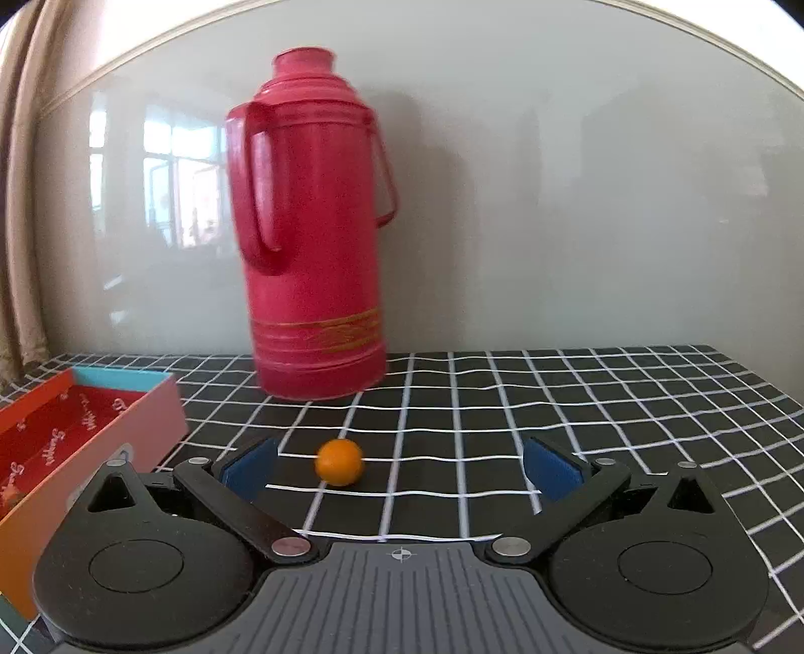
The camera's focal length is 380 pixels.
**Question:** Which border of the image, right or left, is nearer to the box at pixel (82, 418)?
**Answer:** left

**Question:** If a lid made to fit the small orange at pixel (339, 460) were put over the red flask at pixel (300, 146), would it be too small?
**Answer:** yes

